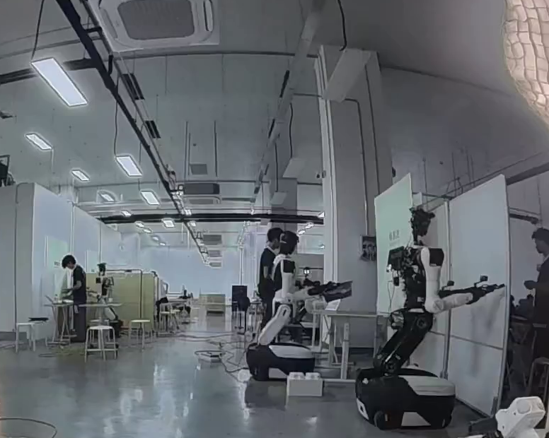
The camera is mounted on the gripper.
The point at (366, 232) appears at a camera distance of 6.2 m.
The point at (460, 155) appears at a camera distance of 7.6 m.
The point at (264, 420) appears at a camera distance of 2.6 m.
The point at (115, 219) appears at a camera distance of 6.9 m.
The point at (400, 260) appears at a camera distance of 2.9 m.
The point at (399, 275) appears at a camera distance of 2.9 m.
Seen from the camera, the point at (397, 191) lies at a depth of 4.2 m.
